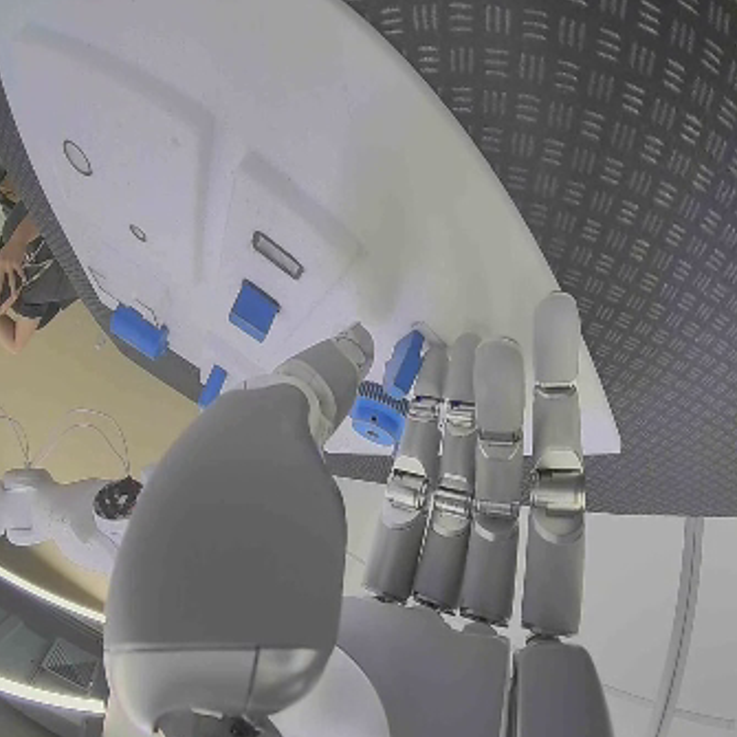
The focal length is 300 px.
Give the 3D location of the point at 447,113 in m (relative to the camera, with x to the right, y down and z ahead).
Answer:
(0.022, -0.057, 0.072)

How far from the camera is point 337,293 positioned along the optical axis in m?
0.142

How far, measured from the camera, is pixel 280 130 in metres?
0.086

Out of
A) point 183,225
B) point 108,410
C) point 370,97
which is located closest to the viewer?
point 370,97

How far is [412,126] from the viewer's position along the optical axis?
77mm

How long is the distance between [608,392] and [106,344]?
170.5 cm

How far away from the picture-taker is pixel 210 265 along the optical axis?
154mm

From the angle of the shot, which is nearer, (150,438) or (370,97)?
(370,97)

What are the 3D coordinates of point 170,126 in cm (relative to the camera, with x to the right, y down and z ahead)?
(-6.8, -7.2, 8.2)

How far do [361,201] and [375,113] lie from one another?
27mm

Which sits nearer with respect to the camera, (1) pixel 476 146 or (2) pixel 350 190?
(1) pixel 476 146

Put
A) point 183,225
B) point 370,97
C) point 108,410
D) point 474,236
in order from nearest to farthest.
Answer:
point 370,97, point 474,236, point 183,225, point 108,410

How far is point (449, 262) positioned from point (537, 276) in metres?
0.032

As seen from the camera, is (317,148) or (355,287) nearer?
(317,148)

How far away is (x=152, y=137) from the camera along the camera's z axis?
8.6 cm

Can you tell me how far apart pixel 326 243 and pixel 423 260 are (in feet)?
0.118

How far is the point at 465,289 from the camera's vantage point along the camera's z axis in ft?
0.373

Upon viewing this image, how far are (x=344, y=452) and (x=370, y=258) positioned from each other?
0.928 feet

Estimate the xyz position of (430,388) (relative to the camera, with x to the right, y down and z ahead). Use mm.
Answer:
(29, 7, 138)

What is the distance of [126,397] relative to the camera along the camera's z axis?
1.137 metres

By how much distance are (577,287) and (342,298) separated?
0.100m

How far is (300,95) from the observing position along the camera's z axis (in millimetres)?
77

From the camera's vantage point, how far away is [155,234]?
0.136 m
